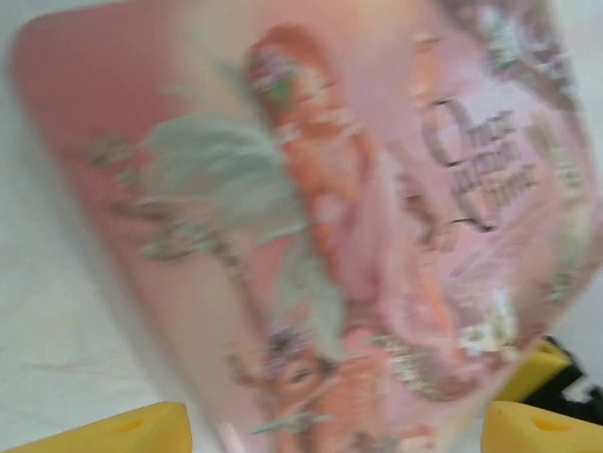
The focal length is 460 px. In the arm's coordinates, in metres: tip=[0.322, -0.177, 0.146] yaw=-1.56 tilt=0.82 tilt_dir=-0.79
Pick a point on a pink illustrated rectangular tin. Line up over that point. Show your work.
Pink illustrated rectangular tin: pixel (316, 229)
Spot straight below the gripper: (244, 391)
Gap right in the picture ≈ 0.025 m
Gap up in the picture ≈ 0.047 m
Picture right, in the arm's axes = (cos(yaw), sin(yaw)) = (cos(-1.56), sin(-1.56)) = (0.011, -1.000)
Picture up, in the arm's axes = (-sin(yaw), cos(yaw)) = (1.000, 0.011)
Move = gap right × picture right + gap up × picture up = 0.025 × (0.011, -1.000) + 0.047 × (1.000, 0.011) = (0.047, -0.024) m
Goal = tip + move = (0.322, -0.177) + (0.047, -0.024) = (0.369, -0.201) m
Length of the move = √(0.047² + (-0.024)²) = 0.053 m
Lined up to begin with (within 0.02 m)? 0.053 ≥ 0.02, so no
